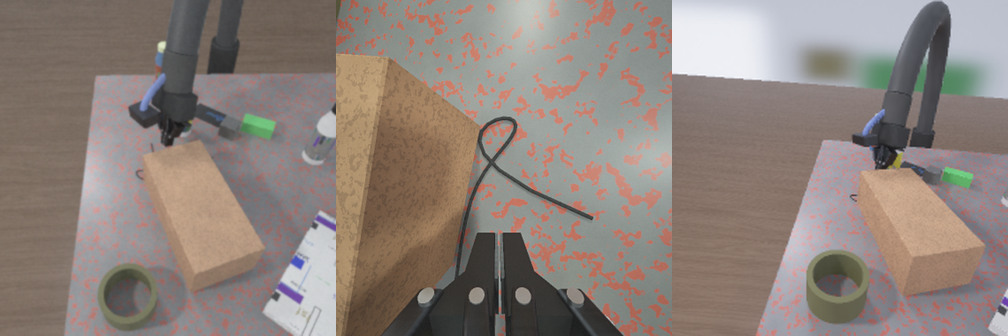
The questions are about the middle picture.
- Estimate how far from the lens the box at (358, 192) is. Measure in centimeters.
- 4.9 cm
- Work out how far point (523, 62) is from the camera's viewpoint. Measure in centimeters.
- 12.6 cm
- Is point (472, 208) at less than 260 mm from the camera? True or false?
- true
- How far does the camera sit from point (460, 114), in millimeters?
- 96 mm
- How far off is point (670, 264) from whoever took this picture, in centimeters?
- 11.2 cm
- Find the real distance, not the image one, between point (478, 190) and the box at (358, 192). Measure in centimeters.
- 9.0 cm
